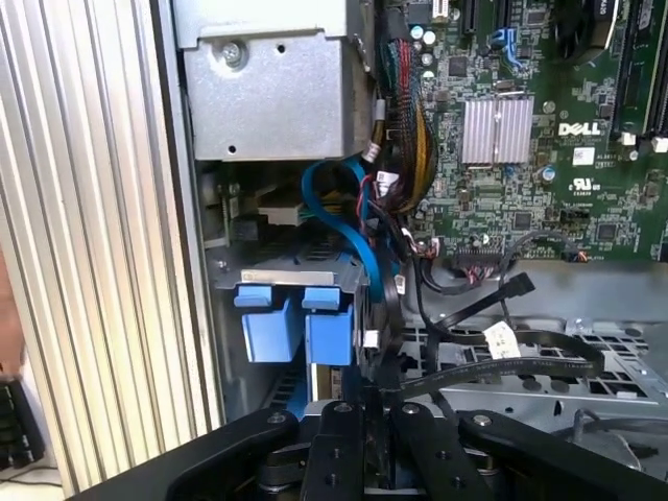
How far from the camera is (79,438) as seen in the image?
0.447 m

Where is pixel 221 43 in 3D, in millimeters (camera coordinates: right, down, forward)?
(-43, -81, 157)

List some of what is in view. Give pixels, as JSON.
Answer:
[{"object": "black wire", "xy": [389, 324]}]

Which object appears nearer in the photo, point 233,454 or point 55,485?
point 233,454

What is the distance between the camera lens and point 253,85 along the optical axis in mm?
159

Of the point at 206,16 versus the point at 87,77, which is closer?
the point at 206,16

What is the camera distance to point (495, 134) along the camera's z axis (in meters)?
0.276

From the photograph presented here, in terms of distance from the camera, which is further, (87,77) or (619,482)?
(87,77)

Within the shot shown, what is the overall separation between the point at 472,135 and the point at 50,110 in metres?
0.348

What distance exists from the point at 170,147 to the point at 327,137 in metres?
0.064

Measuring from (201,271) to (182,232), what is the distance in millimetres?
19

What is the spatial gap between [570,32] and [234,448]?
255 millimetres

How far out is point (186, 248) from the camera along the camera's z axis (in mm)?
179

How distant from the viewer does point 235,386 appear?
9.15 inches

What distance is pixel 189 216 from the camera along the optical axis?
0.572ft

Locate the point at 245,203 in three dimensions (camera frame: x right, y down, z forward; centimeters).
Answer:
(-4.6, -2.7, 21.3)

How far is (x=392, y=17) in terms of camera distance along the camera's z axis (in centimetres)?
21.6

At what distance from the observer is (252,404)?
0.849 ft
